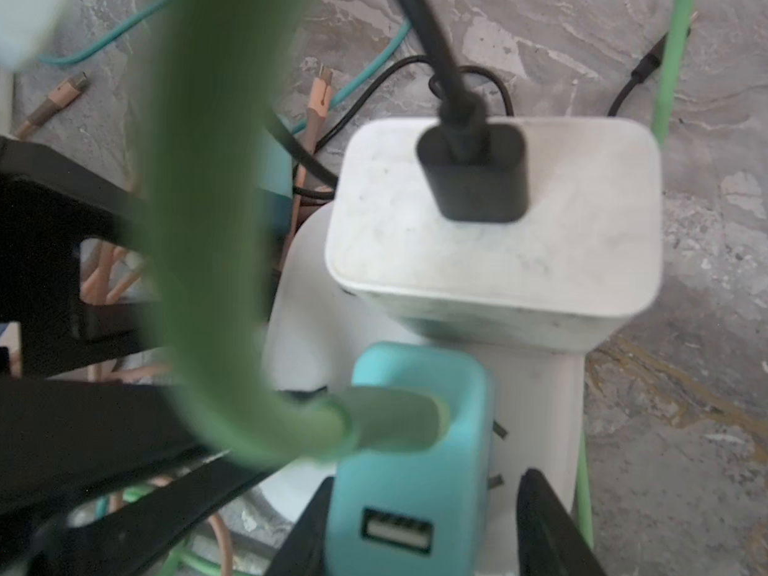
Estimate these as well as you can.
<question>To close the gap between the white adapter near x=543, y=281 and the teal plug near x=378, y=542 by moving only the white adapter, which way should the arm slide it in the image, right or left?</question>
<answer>Left.</answer>
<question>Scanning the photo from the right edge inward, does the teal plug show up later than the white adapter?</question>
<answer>Yes.</answer>
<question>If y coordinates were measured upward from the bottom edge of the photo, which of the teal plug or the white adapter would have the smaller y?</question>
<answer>The teal plug.</answer>
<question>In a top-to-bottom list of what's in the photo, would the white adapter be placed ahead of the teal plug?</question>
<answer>Yes.</answer>
